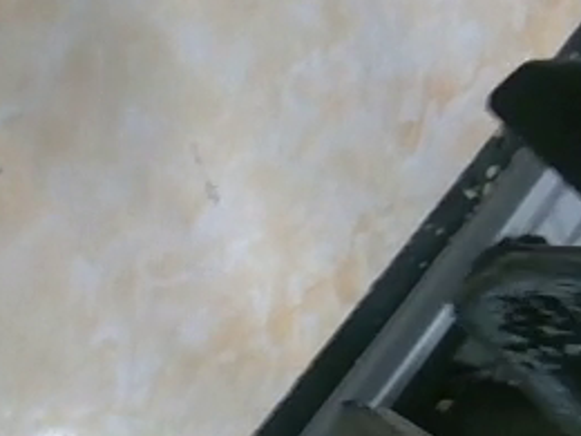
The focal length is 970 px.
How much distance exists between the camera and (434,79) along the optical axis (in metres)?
0.398

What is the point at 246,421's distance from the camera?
0.343 metres

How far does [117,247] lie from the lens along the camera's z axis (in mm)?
289

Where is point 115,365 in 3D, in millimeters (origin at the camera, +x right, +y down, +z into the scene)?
(-55, 46, 293)

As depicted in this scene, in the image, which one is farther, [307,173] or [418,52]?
[418,52]

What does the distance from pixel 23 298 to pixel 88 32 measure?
0.253 ft

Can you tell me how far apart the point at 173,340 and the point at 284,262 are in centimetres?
5.6

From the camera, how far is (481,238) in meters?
0.438

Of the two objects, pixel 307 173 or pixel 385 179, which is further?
pixel 385 179

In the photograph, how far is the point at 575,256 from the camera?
0.132 metres

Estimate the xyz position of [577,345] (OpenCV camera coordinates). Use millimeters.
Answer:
(36, 17, 133)

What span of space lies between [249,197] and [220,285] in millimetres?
31

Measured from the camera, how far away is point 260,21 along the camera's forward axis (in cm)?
32.3

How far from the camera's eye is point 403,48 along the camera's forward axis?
381 mm

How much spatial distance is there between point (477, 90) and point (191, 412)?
188 mm

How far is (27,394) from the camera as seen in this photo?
0.885ft

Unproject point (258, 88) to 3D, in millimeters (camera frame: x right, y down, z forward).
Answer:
(-12, -42, 326)

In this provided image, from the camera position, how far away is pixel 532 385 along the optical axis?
0.450 ft

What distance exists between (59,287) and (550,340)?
6.80 inches

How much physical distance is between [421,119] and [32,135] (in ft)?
0.590
